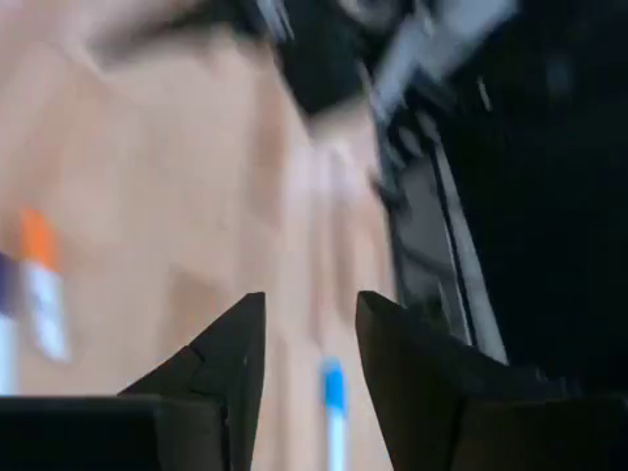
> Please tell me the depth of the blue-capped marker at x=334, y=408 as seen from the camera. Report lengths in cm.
32.2 centimeters
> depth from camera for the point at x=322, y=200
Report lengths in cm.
43.5 centimeters
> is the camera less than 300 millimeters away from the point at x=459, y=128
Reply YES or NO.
NO
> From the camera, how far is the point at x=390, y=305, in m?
0.098 meters
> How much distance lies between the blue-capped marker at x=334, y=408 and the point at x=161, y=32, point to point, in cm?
27.5 centimeters
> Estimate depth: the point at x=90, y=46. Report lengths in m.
0.331 meters
